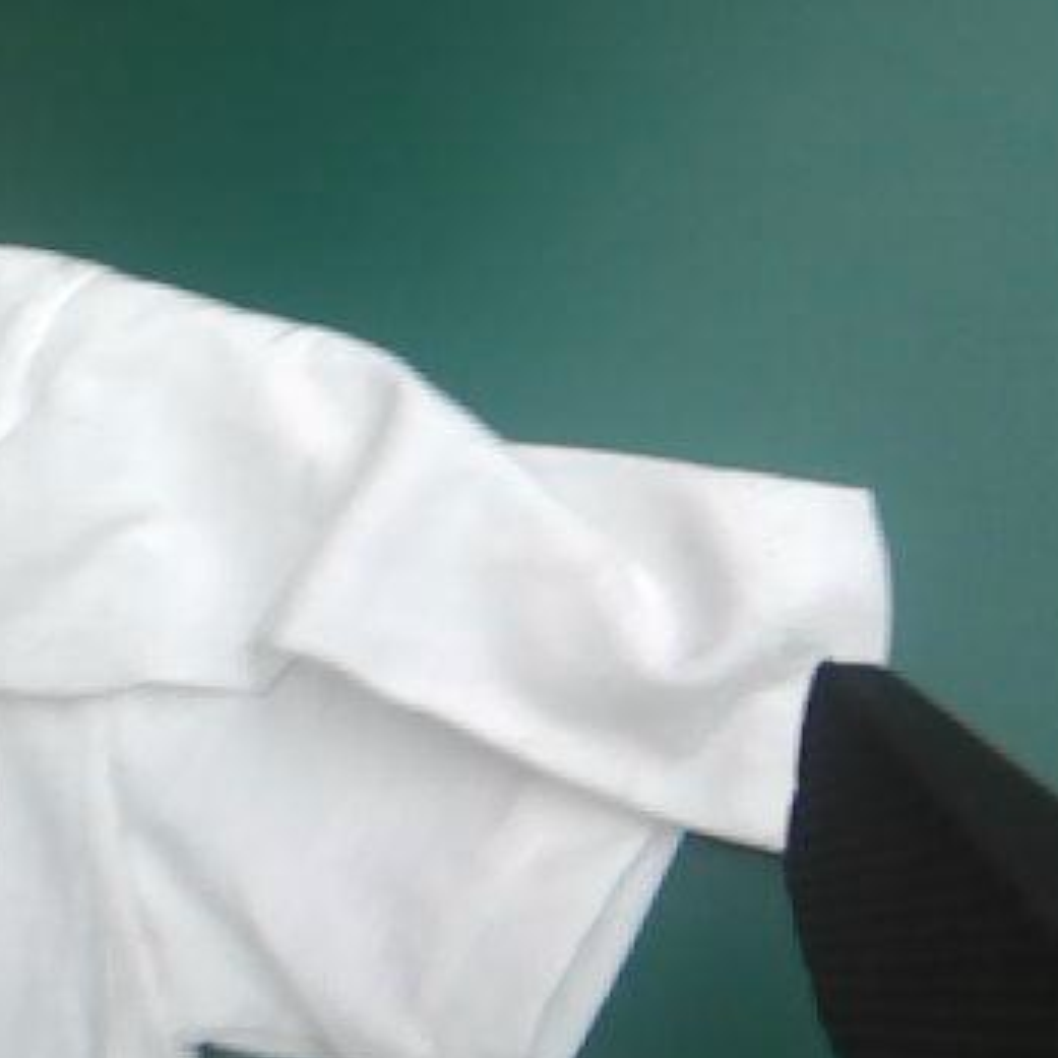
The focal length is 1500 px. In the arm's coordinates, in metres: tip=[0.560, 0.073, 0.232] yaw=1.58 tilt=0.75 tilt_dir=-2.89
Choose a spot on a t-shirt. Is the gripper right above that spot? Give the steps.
T-shirt: at (367, 693)
Where the gripper would land: (553, 858)
Error right in the picture ≈ -0.032 m
Error up in the picture ≈ 0.027 m
Picture right, in the arm's axes = (cos(yaw), sin(yaw)) = (cos(1.58), sin(1.58)) = (-0.009, 1.000)
Picture up, in the arm's axes = (-sin(yaw), cos(yaw)) = (-1.000, -0.009)
Move = error right × picture right + error up × picture up = -0.032 × (-0.009, 1.000) + 0.027 × (-1.000, -0.009) = (-0.027, -0.032) m
Goal = tip + move = (0.560, 0.073) + (-0.027, -0.032) = (0.533, 0.041) m
Length of the move = √((-0.027)² + (-0.032)²) = 0.042 m
Lined up (within 0.02 m)? 0.042 ≥ 0.02, so no
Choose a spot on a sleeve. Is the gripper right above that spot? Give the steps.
Sleeve: at (361, 891)
Where the gripper would land: (553, 858)
Error right in the picture ≈ -0.032 m
Error up in the picture ≈ -0.006 m
Picture right, in the arm's axes = (cos(yaw), sin(yaw)) = (cos(1.58), sin(1.58)) = (-0.009, 1.000)
Picture up, in the arm's axes = (-sin(yaw), cos(yaw)) = (-1.000, -0.009)
Move = error right × picture right + error up × picture up = -0.032 × (-0.009, 1.000) + (-0.006) × (-1.000, -0.009) = (0.006, -0.032) m
Goal = tip + move = (0.560, 0.073) + (0.006, -0.032) = (0.566, 0.041) m
Length of the move = √(0.006² + (-0.032)²) = 0.033 m
Lined up (within 0.02 m)? 0.033 ≥ 0.02, so no
